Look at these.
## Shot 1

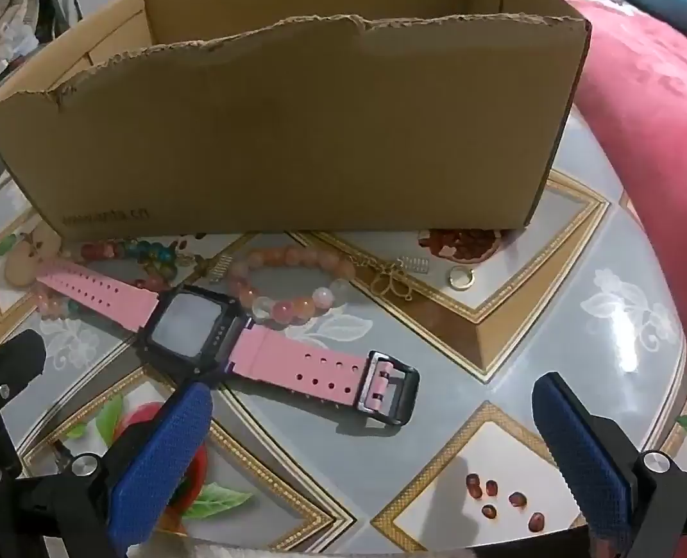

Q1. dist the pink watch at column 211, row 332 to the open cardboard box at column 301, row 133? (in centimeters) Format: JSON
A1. {"value_cm": 9.0}

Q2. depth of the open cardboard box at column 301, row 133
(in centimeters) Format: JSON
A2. {"value_cm": 14.5}

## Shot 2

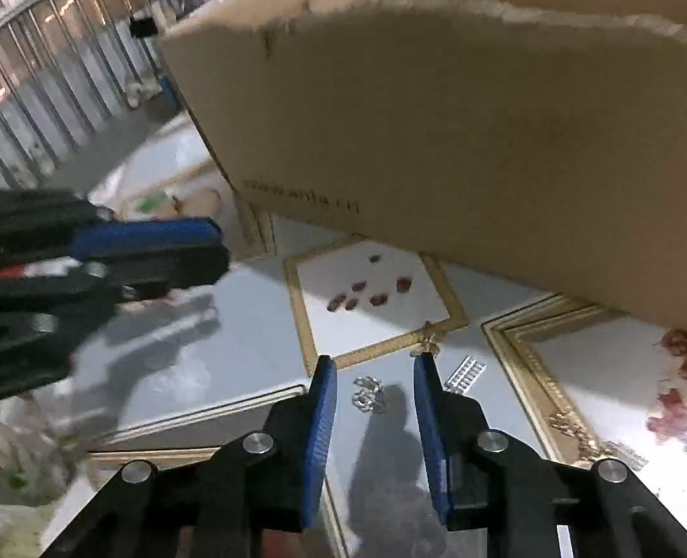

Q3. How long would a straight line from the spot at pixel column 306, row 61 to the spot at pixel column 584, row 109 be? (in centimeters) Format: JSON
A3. {"value_cm": 8.6}

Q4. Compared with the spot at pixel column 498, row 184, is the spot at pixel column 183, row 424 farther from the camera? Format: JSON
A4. {"value": true}

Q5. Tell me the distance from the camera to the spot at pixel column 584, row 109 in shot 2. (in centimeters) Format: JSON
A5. {"value_cm": 7.3}

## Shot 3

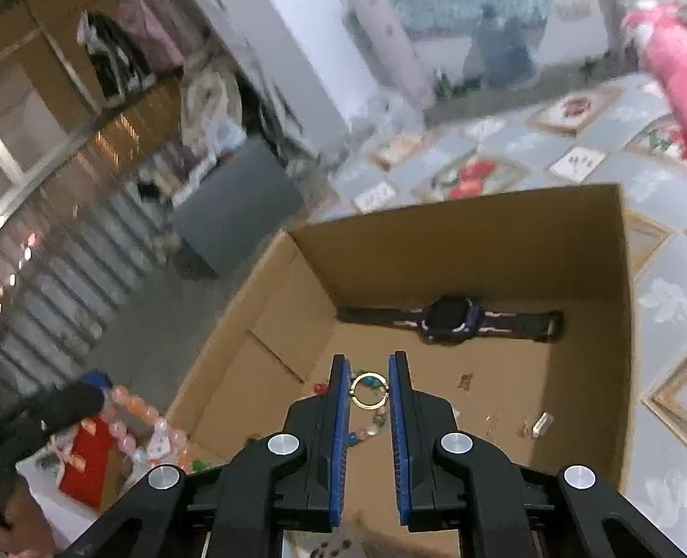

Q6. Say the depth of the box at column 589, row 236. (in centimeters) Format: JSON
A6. {"value_cm": 20.7}

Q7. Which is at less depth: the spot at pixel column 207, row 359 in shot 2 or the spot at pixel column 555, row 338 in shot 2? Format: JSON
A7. {"value": "spot at pixel column 555, row 338 in shot 2"}

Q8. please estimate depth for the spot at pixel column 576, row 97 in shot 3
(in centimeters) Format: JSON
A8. {"value_cm": 45.1}

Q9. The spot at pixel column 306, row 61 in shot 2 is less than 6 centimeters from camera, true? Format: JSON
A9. {"value": false}

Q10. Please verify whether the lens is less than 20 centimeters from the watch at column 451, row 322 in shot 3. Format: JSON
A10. {"value": false}

